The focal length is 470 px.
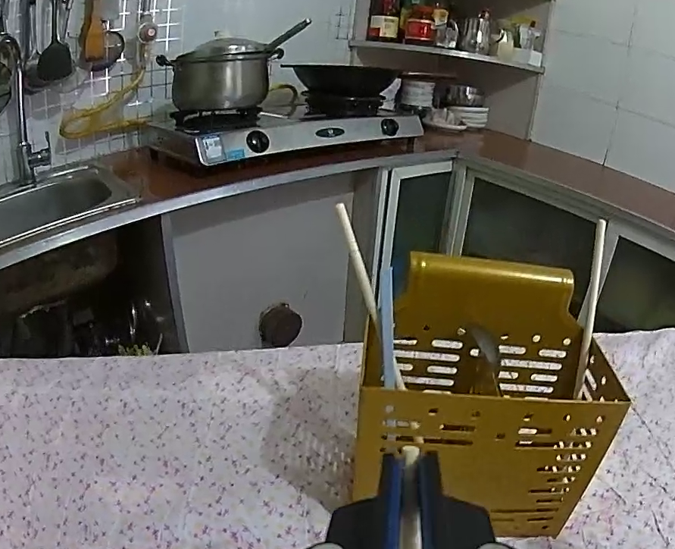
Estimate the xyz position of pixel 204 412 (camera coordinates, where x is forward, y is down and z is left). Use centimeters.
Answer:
(37.5, 11.3, 11.5)

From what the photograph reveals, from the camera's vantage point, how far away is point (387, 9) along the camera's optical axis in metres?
1.582

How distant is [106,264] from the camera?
2.973ft

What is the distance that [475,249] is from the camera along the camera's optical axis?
148.4 cm

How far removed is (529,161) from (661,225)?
1.658 feet

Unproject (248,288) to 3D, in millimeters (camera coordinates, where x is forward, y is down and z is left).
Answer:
(1156, 31, 224)

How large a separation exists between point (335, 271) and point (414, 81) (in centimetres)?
92.4

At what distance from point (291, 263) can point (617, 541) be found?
1052mm

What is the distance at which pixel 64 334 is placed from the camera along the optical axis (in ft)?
3.383

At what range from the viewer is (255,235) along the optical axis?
1109mm

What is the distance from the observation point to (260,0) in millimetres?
1357

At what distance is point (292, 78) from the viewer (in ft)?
5.029

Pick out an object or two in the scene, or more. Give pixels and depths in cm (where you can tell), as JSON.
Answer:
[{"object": "blue handle", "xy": [386, 330]}, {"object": "holder", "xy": [497, 452], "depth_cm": 23.5}, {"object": "spoon", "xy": [481, 345], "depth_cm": 26.1}, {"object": "cloth", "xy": [64, 490], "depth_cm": 28.6}]

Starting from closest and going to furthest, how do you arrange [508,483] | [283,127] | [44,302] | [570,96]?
[508,483] < [44,302] < [283,127] < [570,96]

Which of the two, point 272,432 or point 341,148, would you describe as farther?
point 341,148

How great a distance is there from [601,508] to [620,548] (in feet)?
0.130

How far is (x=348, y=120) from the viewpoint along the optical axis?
118.9 centimetres

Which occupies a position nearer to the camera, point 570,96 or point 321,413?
point 321,413
